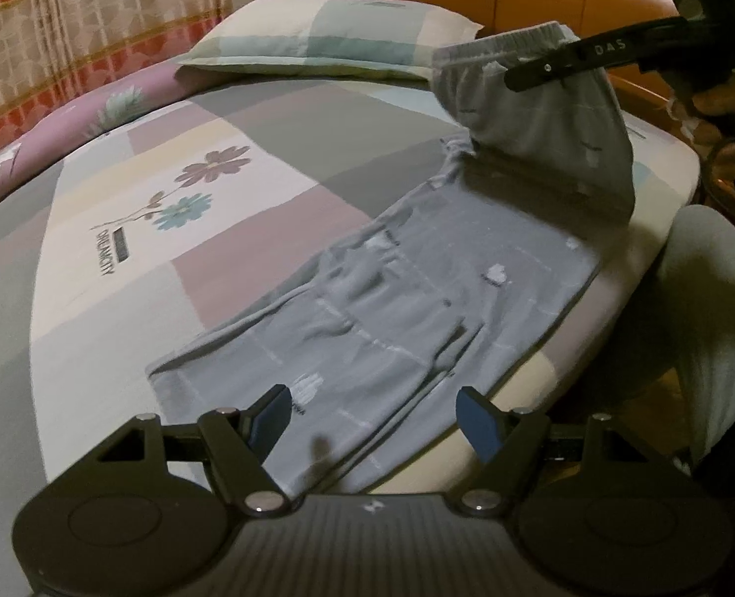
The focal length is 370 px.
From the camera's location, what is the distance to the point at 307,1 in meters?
0.67

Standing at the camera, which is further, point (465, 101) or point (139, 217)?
point (139, 217)

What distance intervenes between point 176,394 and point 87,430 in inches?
3.22

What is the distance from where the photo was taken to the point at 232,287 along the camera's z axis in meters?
0.28

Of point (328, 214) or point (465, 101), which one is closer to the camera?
point (465, 101)

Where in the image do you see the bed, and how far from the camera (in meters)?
(144, 279), 0.295 meters

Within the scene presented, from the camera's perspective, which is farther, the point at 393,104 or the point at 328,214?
the point at 393,104

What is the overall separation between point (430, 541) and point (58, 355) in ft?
1.10

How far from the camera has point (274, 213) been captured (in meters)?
0.35

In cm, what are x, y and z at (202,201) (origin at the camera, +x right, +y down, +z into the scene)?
(-18.8, -11.1, 38.1)

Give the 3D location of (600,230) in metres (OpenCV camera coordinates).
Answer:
(0.230, -0.069, 0.309)

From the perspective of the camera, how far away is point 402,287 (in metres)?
0.26

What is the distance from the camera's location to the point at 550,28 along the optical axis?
0.18 meters

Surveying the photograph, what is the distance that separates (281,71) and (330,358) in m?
0.77

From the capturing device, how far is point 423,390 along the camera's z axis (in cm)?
20.7

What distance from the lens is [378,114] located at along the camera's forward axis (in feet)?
1.72

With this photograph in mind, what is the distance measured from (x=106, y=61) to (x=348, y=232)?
2434 millimetres

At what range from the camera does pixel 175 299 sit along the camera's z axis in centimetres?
27.5
